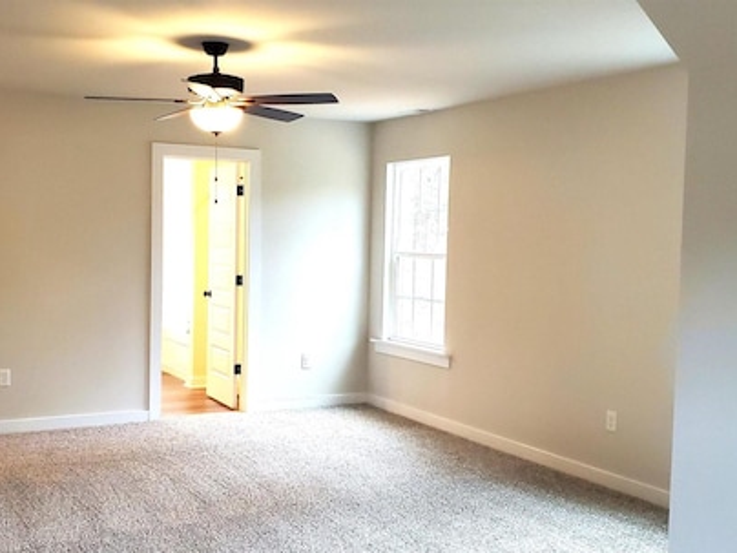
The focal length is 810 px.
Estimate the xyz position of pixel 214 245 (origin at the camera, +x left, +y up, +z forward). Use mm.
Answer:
(1314, 264, 6793)

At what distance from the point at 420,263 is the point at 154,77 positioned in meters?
2.55

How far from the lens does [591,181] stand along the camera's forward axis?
15.6 feet

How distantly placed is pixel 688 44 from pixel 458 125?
364 centimetres

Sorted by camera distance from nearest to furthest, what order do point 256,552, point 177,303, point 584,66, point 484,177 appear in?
point 256,552, point 584,66, point 484,177, point 177,303

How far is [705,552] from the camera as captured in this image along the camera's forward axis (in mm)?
2116

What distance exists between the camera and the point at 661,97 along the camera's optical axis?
14.1ft

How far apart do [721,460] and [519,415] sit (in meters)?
3.19

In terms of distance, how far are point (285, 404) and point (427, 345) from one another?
1.25 m

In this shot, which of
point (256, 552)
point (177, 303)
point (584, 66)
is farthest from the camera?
point (177, 303)

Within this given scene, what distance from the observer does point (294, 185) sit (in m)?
6.39

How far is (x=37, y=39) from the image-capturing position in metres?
3.80

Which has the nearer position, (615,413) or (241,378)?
(615,413)

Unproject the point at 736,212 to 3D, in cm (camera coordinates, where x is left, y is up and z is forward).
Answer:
(-90, 16, 205)

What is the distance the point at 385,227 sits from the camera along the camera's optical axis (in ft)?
21.5

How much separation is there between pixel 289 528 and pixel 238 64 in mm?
2453

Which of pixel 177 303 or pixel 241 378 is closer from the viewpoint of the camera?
pixel 241 378

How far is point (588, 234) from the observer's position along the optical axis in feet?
15.7

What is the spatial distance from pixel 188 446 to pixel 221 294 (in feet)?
5.83

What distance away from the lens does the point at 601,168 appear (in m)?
4.68

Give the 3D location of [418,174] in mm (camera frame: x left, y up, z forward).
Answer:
(-389, 801, 6358)

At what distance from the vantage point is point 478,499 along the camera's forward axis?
4.26 metres

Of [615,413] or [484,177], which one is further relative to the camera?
[484,177]
